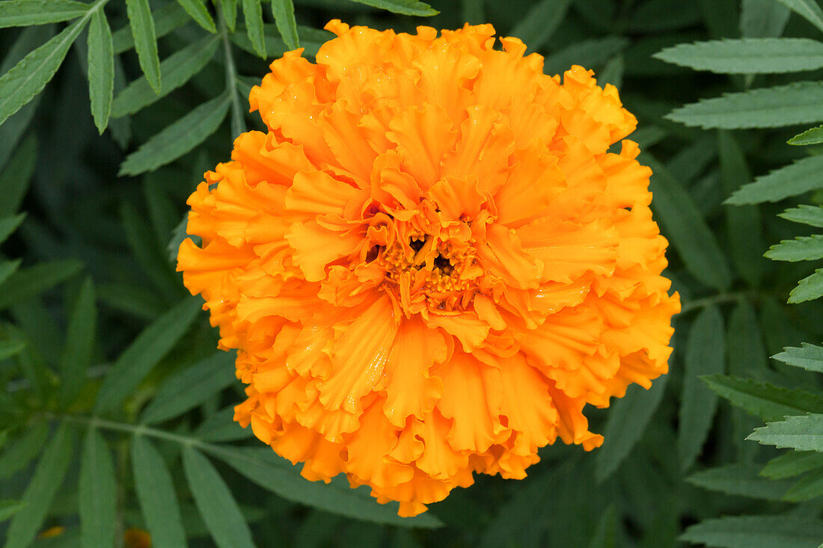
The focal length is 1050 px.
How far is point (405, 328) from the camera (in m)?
0.16
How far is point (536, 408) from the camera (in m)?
0.15
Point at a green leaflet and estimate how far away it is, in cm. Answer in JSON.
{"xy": [692, 386], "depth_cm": 19.2}
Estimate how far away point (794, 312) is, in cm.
20.5
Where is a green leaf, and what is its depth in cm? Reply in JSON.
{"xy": [312, 491], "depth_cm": 18.7}
